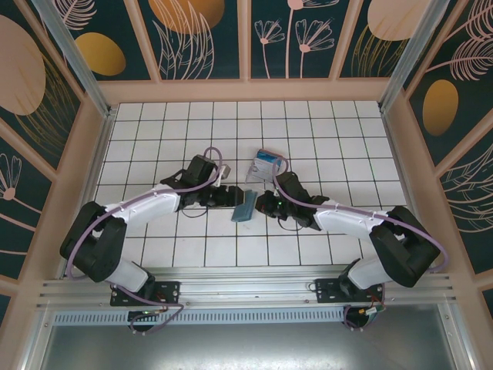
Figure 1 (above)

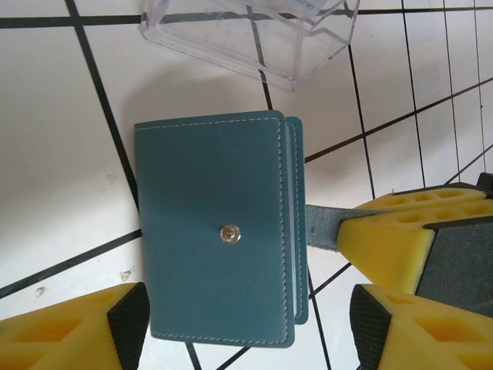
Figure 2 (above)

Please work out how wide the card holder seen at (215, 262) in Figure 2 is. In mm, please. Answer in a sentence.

The card holder seen at (215, 262) in Figure 2 measures 77 mm across.

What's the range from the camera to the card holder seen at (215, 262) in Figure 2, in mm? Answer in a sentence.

Seen from the camera, the card holder seen at (215, 262) in Figure 2 lies at a depth of 140 mm.

